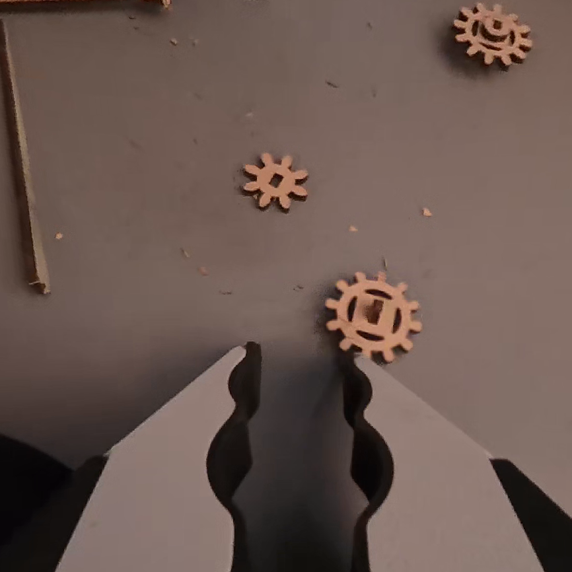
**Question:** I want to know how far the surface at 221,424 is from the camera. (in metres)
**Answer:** Around 0.100 m.

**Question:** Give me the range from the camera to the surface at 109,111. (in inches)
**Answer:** Approximately 7.7 in.

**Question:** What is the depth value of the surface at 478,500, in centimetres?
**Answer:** I'd say 7.9 cm.

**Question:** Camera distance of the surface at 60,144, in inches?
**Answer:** 7.4 in.

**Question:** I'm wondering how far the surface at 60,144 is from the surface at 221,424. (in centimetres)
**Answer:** They're about 12.6 cm apart.

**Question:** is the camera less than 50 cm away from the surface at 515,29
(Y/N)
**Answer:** Y.

